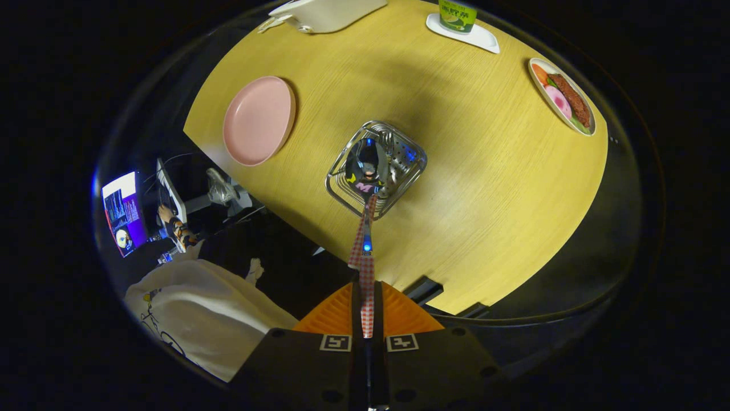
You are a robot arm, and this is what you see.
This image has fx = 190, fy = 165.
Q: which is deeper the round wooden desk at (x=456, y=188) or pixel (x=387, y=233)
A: Pixel (x=387, y=233)
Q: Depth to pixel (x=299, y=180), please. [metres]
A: Approx. 0.305 metres
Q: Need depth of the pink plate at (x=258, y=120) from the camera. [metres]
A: Approx. 0.275 metres
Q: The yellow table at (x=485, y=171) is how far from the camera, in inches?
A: Approx. 9.2 inches
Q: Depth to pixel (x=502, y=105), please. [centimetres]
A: Approx. 18.7 centimetres
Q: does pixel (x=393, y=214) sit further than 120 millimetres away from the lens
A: Yes
